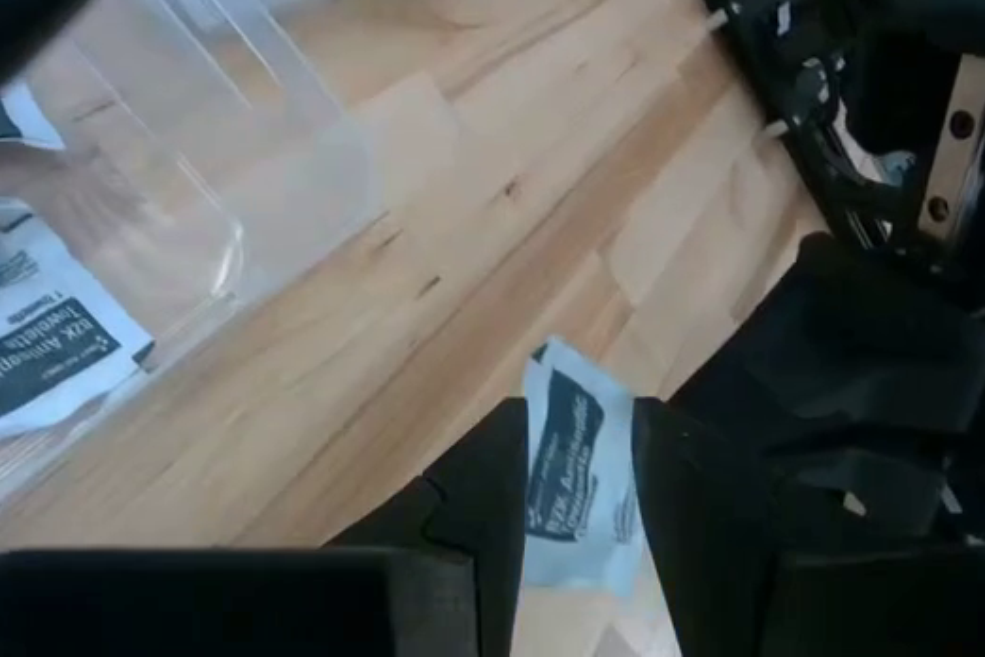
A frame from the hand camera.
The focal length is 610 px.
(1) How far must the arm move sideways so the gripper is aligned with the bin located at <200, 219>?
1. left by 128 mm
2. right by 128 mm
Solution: 1
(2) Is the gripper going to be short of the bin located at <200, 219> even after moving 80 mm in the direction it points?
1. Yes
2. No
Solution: 1
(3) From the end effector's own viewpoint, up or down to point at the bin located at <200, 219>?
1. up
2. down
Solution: 1
